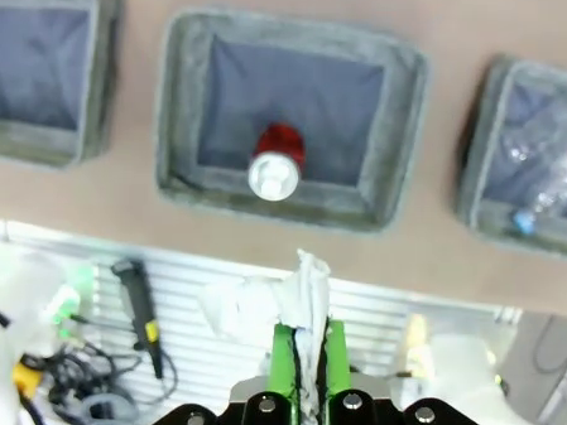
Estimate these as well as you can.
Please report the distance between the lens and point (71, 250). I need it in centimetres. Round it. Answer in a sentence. The distance from the camera to point (71, 250) comes out to 79 cm.
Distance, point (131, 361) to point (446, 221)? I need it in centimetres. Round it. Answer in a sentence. The direct distance between point (131, 361) and point (446, 221) works out to 65 cm.
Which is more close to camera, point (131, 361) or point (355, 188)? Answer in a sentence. For point (131, 361) versus point (355, 188), closer to the camera is point (355, 188).
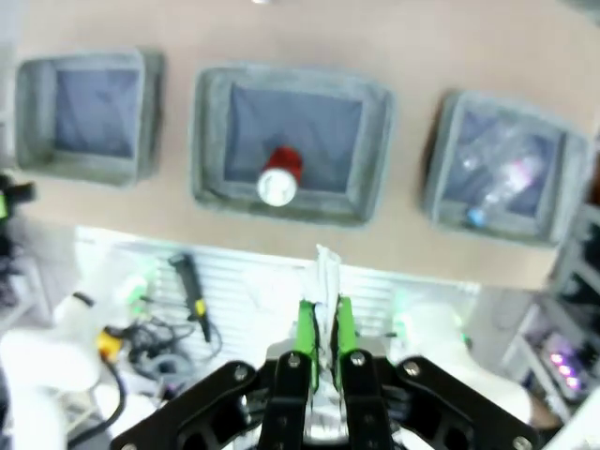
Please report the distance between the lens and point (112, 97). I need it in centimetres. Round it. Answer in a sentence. The distance from the camera to point (112, 97) comes out to 51 cm.
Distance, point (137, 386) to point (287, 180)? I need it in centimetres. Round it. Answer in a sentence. The direct distance between point (137, 386) and point (287, 180) works out to 99 cm.
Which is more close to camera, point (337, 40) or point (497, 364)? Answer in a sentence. For point (337, 40) versus point (497, 364), closer to the camera is point (337, 40).
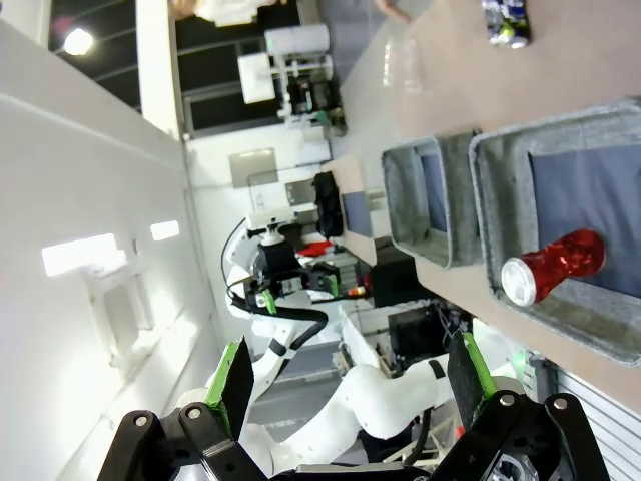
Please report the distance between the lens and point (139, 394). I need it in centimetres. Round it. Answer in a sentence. The distance from the camera to point (139, 394) comes out to 250 cm.
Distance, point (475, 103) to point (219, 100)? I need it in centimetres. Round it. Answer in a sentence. The direct distance between point (475, 103) and point (219, 100) works out to 565 cm.
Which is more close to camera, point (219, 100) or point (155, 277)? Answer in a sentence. For point (219, 100) versus point (155, 277), closer to the camera is point (155, 277).
